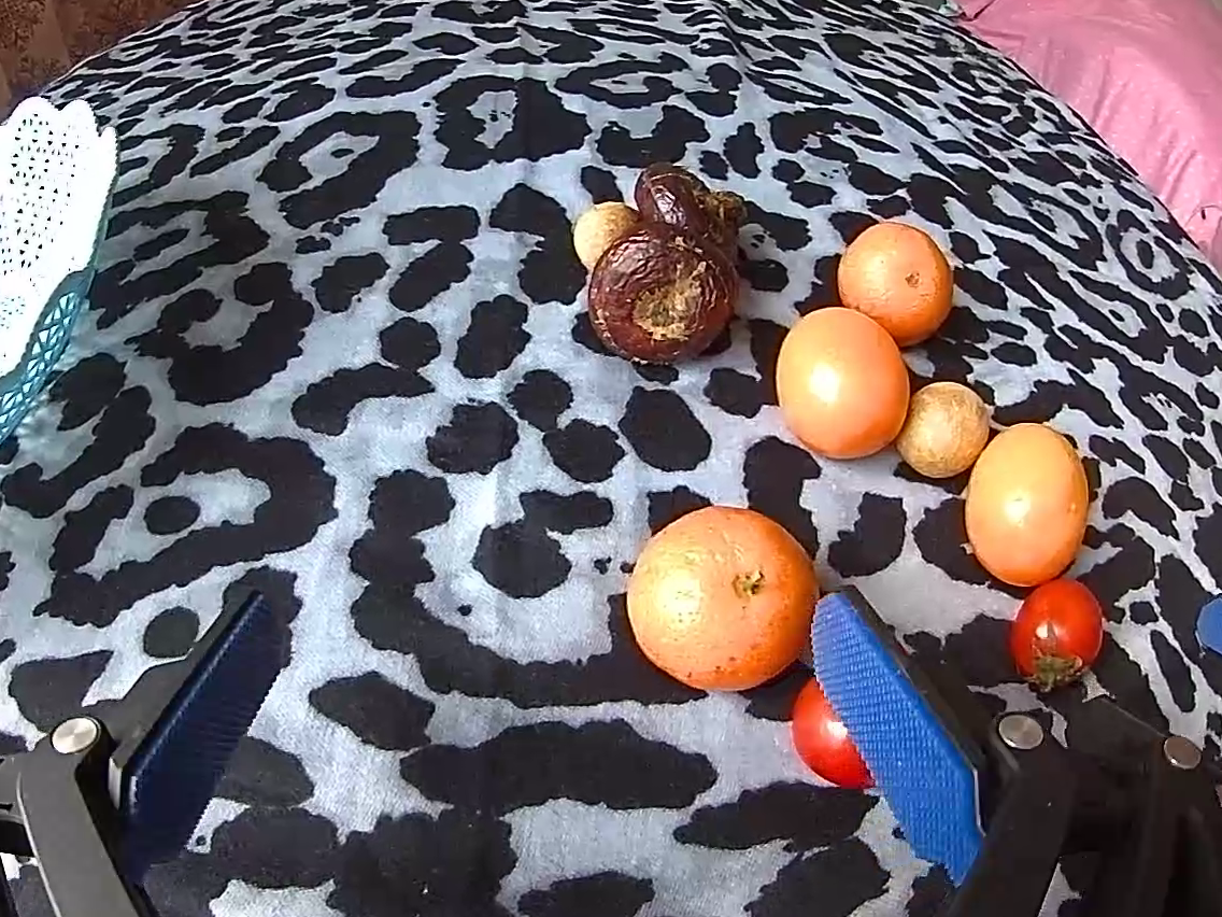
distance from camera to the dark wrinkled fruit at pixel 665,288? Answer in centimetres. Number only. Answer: 17.2
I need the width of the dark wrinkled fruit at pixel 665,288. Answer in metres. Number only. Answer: 0.040
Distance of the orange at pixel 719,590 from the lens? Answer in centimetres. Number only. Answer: 11.8
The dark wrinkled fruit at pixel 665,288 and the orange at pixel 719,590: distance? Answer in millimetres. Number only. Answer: 85
